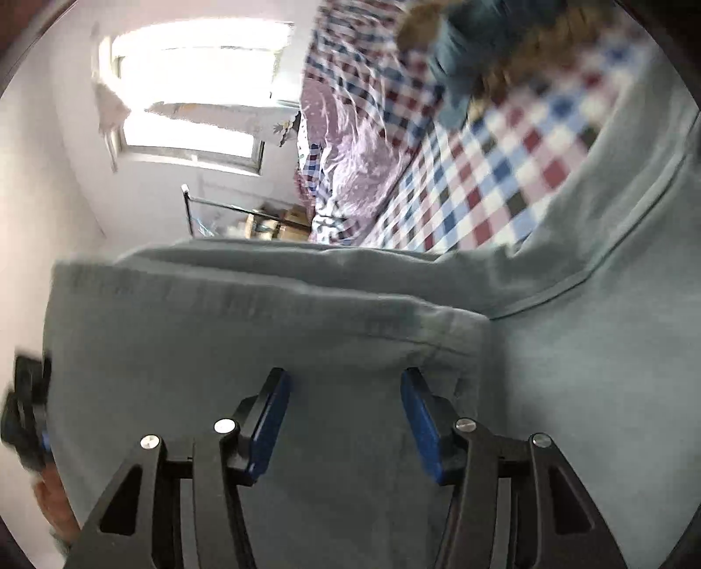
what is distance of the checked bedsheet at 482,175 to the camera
24.9 centimeters
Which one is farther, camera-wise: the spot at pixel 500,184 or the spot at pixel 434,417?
the spot at pixel 500,184
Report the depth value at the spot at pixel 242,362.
12.2 centimeters
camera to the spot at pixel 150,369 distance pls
11.1 centimeters
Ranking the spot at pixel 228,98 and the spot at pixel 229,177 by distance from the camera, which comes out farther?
the spot at pixel 229,177
